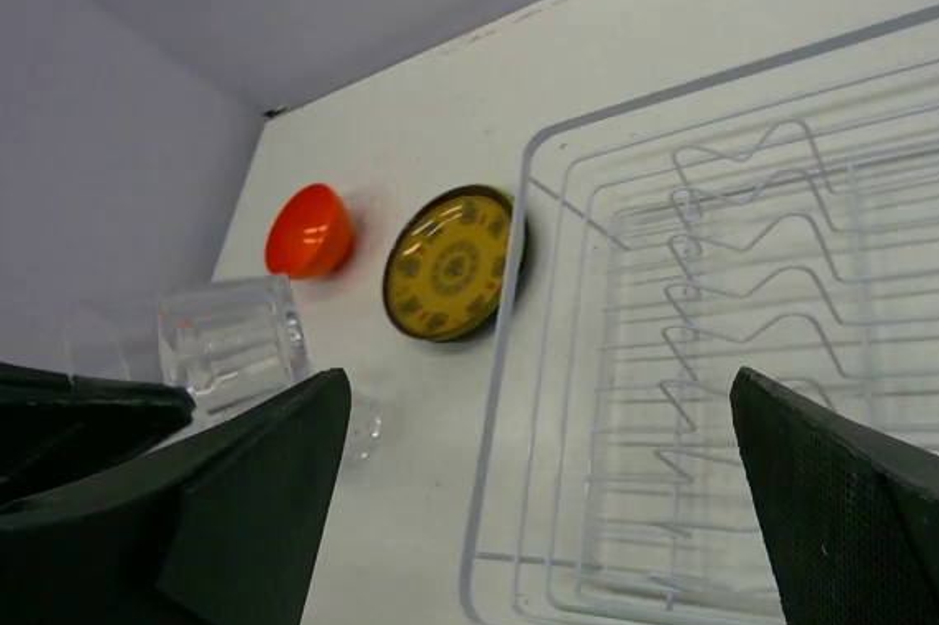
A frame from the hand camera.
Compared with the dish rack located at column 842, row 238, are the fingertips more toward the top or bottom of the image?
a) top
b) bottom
b) bottom
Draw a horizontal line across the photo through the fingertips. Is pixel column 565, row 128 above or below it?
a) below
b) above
b) above
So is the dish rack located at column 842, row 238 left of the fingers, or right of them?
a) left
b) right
b) right
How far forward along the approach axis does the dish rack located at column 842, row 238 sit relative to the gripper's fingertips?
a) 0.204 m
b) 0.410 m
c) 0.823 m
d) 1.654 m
a) 0.204 m
